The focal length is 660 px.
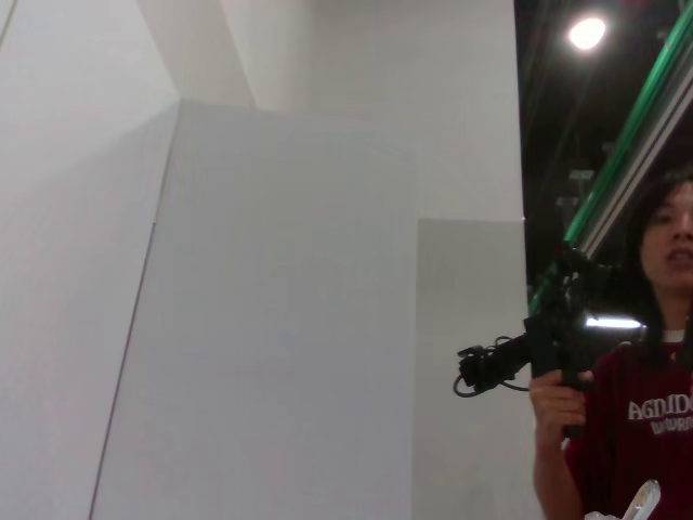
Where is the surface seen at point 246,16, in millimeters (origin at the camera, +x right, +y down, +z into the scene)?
(-198, -525, 1415)

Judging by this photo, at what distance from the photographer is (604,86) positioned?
340.1 cm

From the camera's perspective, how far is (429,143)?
6.640 feet

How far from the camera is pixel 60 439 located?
0.721m

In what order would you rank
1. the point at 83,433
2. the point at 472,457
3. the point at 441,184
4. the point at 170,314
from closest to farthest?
1. the point at 83,433
2. the point at 170,314
3. the point at 472,457
4. the point at 441,184

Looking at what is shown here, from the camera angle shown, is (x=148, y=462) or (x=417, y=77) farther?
(x=417, y=77)

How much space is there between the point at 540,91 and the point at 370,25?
1.721m

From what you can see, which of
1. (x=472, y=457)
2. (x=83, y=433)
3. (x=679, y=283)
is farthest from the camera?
(x=472, y=457)

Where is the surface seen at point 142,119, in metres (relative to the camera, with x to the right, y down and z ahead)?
(-0.268, -0.196, 0.904)

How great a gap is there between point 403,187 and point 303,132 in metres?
0.183

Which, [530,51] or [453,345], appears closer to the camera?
[453,345]

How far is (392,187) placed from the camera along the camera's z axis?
1.024m

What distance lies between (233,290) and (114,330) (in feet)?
0.552

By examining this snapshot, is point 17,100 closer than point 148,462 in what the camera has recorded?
Yes

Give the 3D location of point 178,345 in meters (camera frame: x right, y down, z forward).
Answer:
(-0.217, 0.110, 0.889)

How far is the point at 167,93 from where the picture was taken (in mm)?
991

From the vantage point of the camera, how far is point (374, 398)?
88.3 centimetres

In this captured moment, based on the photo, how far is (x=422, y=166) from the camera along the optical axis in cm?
199.4

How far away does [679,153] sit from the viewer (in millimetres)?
2817

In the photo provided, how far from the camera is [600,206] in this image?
3.366 m

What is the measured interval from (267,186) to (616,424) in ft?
2.241

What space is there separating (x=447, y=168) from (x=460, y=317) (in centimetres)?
46.7

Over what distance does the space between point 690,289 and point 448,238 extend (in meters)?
0.891
